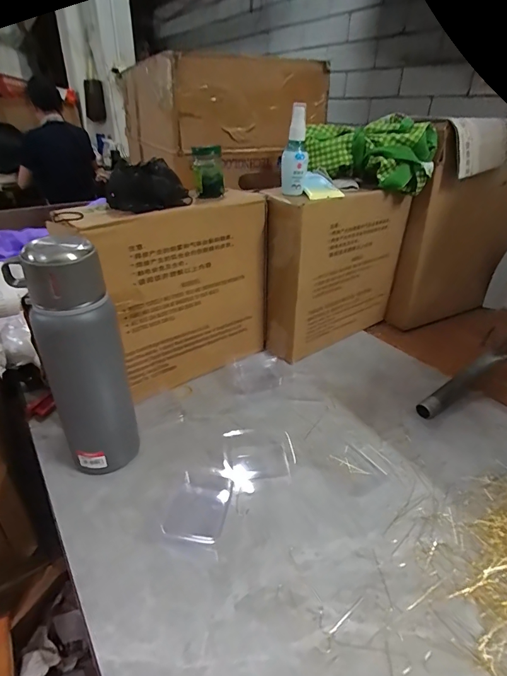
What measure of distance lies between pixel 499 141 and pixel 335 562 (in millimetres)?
741

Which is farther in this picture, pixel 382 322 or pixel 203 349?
pixel 382 322

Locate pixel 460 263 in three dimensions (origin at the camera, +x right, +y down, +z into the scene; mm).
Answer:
(440, -159, 821)

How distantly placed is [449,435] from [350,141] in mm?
491

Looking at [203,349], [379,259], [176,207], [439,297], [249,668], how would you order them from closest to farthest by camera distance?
[249,668] < [176,207] < [203,349] < [379,259] < [439,297]

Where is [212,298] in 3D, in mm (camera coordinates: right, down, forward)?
(-64, -61, 600)

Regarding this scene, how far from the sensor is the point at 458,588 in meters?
0.361

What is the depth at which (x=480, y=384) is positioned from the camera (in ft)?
2.113

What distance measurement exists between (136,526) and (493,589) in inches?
13.96

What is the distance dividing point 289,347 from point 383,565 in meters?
0.359

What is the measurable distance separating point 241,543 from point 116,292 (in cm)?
33.3

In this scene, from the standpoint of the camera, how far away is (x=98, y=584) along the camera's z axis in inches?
14.32

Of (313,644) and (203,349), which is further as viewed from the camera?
(203,349)

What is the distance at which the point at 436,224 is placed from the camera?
2.374 ft

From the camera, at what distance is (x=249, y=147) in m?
0.761

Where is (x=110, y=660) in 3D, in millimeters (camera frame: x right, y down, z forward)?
(-115, 260, 311)

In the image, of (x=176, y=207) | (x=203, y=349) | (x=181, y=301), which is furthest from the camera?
(x=203, y=349)

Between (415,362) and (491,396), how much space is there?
0.131 meters

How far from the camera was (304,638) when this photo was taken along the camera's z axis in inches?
12.98

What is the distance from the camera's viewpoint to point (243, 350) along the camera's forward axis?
683 millimetres

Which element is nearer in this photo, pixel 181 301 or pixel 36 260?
pixel 36 260

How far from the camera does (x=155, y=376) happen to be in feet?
1.935

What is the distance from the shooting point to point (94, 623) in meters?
0.335
